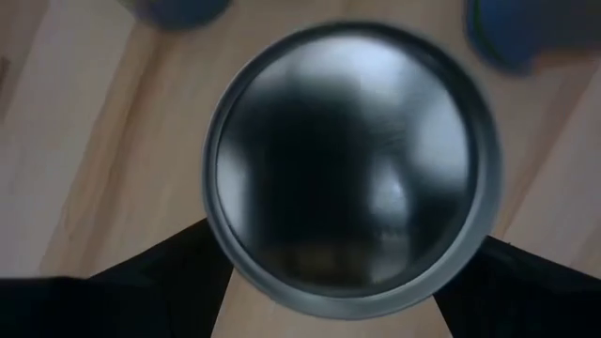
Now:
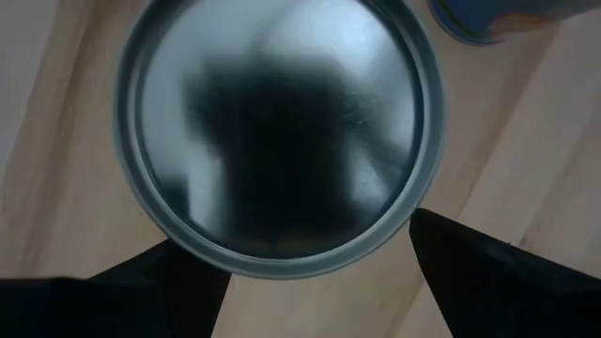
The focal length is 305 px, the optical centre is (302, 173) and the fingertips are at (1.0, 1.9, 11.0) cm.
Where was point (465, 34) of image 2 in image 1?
[504, 65]
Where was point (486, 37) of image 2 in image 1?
[526, 70]
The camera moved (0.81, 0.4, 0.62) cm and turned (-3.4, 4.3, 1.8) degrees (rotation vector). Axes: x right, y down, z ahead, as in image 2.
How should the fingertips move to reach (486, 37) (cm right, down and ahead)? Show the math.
Match in image 1: (526, 70)
Lens distortion: small, but the shift is too small to rely on once the turn is undone
Estimated depth ≈ 15.2 cm
Right of the camera ≈ 9.3 cm
Down from the camera ≈ -6.9 cm
From the fingertips = (right, down, depth) - fingertips = (9.3, -6.9, 15.2) - (1.0, 1.9, 11.0) = (8.3, -8.8, 4.2) cm
Would closing now pinch that exact spot? no
